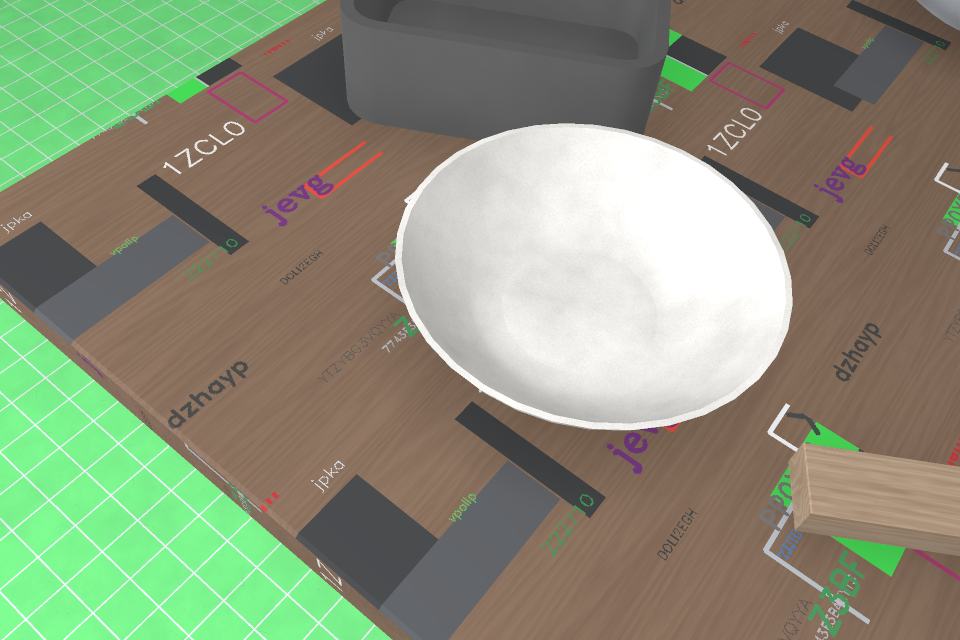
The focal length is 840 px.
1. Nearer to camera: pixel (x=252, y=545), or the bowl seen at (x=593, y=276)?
The bowl seen at (x=593, y=276).
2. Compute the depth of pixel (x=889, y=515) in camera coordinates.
Approximately 13.6 inches.
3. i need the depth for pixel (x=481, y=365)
Approximately 14.9 inches.
